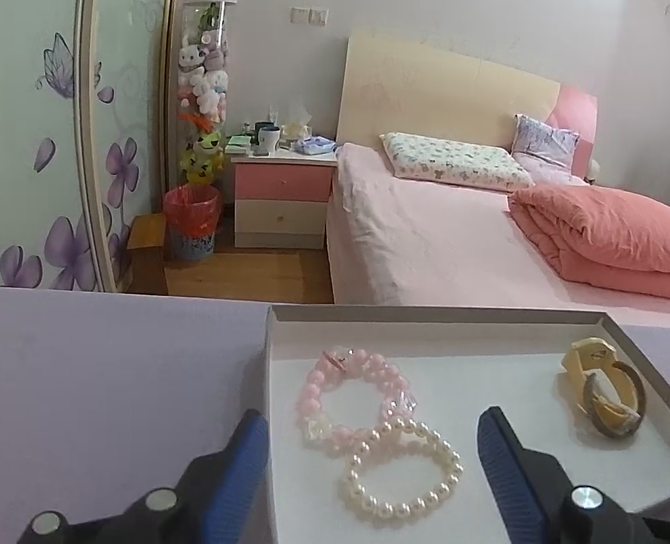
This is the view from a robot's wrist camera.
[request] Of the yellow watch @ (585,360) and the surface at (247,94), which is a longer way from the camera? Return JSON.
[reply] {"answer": "surface at (247,94)"}
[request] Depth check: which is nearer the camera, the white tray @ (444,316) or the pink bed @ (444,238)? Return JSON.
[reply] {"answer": "white tray"}
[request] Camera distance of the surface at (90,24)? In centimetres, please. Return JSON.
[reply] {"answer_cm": 95.4}
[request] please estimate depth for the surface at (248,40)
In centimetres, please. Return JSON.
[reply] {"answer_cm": 179.9}
